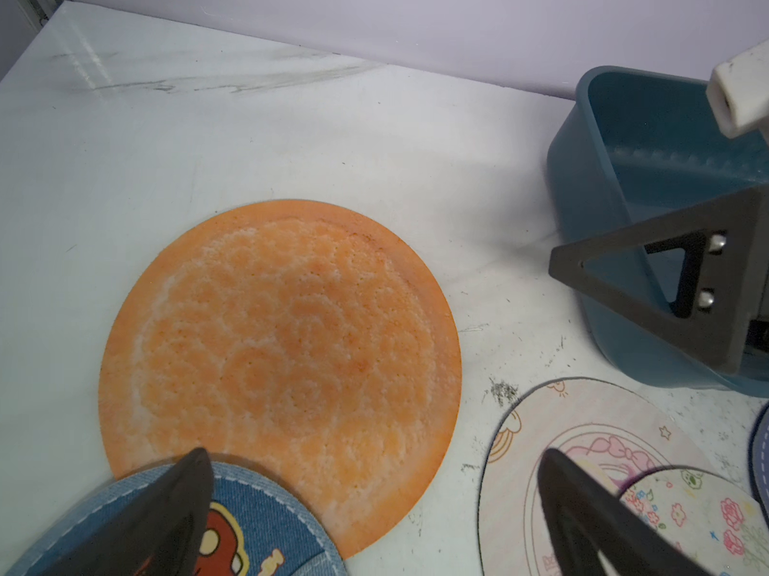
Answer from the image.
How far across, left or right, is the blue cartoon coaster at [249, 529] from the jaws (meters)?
Taken left-right from the claw, the blue cartoon coaster at [249, 529] is located 0.066 meters to the left.
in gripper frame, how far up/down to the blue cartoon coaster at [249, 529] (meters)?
In the gripper frame, the vertical correction needed to align with the blue cartoon coaster at [249, 529] is 0.086 meters down.
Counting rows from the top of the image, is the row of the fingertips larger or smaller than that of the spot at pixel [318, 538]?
The row number is smaller for the fingertips.
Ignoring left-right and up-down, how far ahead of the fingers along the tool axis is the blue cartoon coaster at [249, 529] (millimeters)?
The fingertips would draw even with the blue cartoon coaster at [249, 529] after a forward move of 29 millimeters.
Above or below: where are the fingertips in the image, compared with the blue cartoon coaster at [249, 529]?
The fingertips appear above the blue cartoon coaster at [249, 529] in the image.
